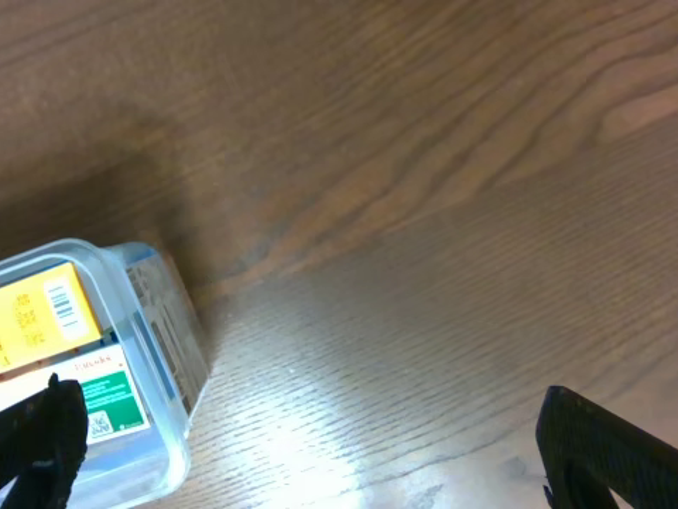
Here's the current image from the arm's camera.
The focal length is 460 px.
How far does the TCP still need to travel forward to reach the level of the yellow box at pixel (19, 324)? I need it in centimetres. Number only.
11.2
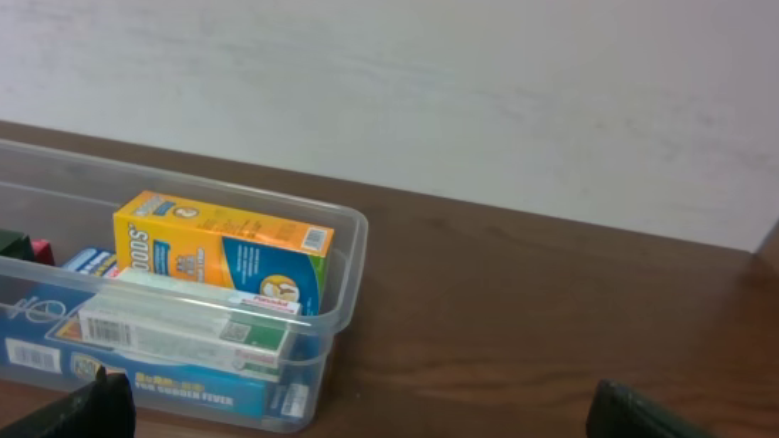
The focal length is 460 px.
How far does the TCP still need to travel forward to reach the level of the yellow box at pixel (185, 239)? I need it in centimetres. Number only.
20.3
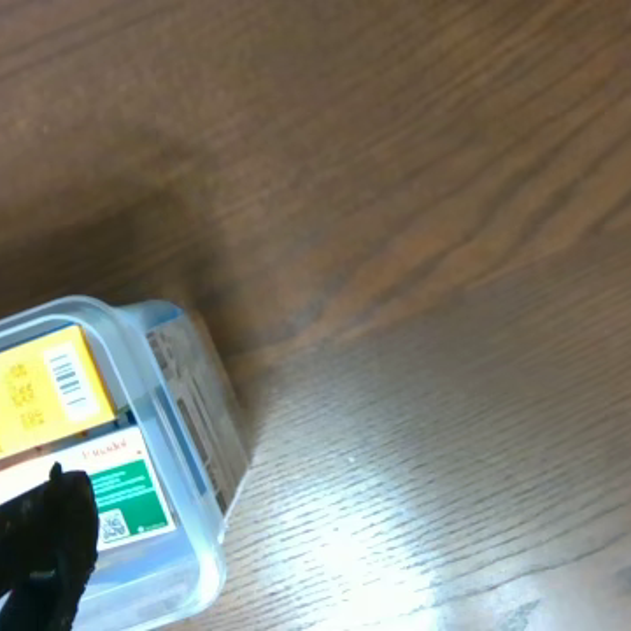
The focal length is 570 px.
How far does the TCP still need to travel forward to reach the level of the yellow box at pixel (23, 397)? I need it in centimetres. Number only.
11.3
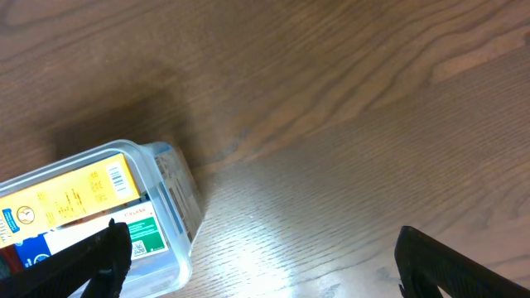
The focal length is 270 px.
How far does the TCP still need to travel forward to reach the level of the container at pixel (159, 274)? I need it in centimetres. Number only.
10.9
